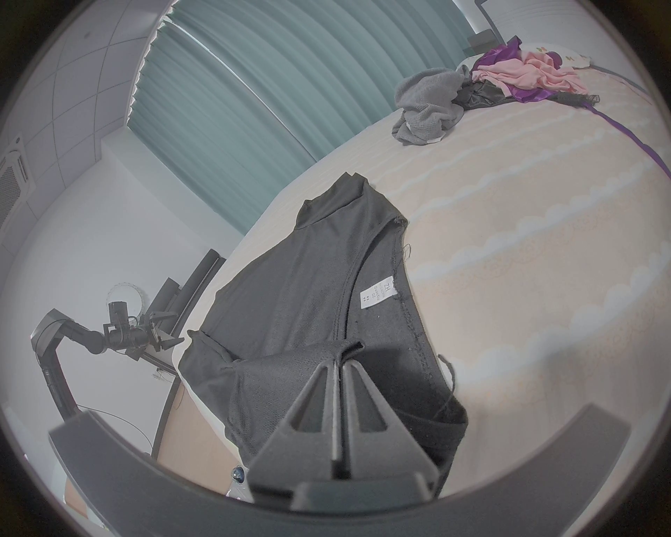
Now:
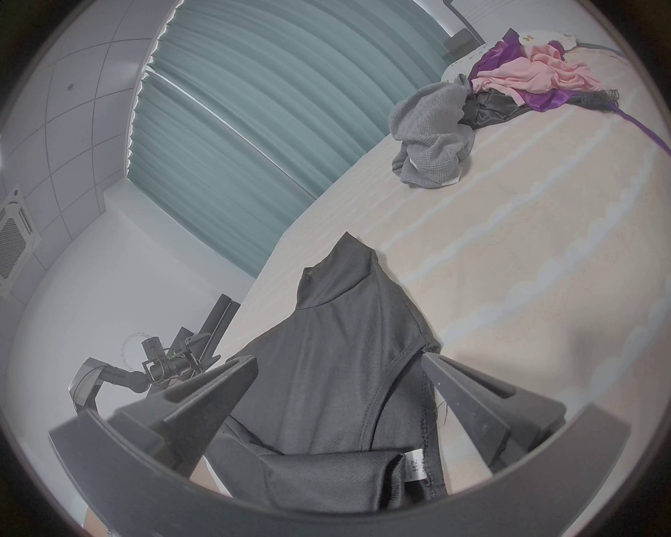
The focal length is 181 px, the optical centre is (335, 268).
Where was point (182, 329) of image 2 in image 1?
[169, 280]
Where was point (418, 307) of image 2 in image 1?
[394, 206]
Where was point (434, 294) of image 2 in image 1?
[407, 198]
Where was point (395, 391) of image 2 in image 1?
[373, 251]
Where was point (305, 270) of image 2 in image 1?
[305, 201]
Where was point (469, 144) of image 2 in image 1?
[457, 119]
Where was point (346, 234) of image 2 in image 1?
[345, 173]
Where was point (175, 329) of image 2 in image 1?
[162, 280]
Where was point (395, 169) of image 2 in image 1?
[394, 132]
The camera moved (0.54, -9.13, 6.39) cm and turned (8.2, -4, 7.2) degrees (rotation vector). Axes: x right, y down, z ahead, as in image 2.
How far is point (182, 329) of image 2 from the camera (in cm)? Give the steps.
Match in image 1: (169, 280)
Lens distortion: too large to triangulate
Depth by eye ≈ 164.6 cm
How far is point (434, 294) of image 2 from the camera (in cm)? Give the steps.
Match in image 1: (407, 198)
Lens distortion: too large to triangulate
Depth by eye ≈ 14.9 cm
